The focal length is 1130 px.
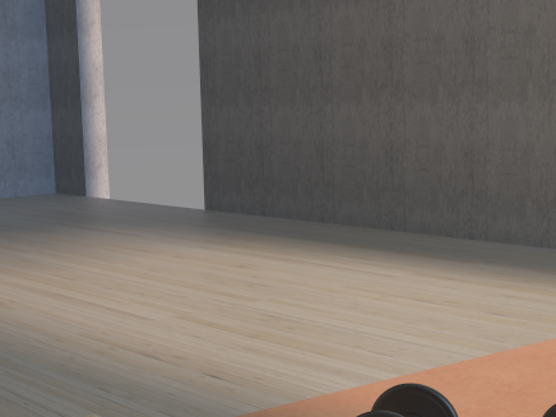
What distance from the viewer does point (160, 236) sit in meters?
5.72

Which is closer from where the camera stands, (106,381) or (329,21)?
(106,381)

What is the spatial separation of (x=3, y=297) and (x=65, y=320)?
1.80ft

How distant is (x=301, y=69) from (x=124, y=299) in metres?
2.40

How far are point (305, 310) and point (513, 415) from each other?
1.29 metres

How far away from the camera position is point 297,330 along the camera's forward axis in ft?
11.4

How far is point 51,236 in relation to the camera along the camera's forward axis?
19.2 ft

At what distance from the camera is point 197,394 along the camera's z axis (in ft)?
9.08

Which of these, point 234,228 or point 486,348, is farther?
point 234,228

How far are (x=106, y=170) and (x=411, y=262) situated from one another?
12.6 ft

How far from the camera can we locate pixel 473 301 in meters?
3.86

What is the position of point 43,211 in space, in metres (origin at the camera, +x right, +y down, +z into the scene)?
(-1.49, 0.01, 7.10)

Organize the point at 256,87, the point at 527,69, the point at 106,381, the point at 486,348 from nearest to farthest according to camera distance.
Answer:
the point at 106,381, the point at 486,348, the point at 527,69, the point at 256,87

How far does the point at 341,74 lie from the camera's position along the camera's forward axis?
586cm

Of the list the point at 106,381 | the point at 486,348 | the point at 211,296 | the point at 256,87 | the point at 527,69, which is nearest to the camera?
the point at 106,381

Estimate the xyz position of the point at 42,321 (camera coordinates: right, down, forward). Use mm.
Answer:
(-777, 375, 3677)

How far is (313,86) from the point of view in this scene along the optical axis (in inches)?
238

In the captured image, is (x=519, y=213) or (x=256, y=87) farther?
(x=256, y=87)

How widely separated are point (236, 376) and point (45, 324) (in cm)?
96

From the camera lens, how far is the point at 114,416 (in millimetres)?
2592

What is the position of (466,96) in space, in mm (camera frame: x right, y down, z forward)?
(835, -499, 5255)

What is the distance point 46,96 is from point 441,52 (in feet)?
12.4

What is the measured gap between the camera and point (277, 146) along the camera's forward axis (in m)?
6.30
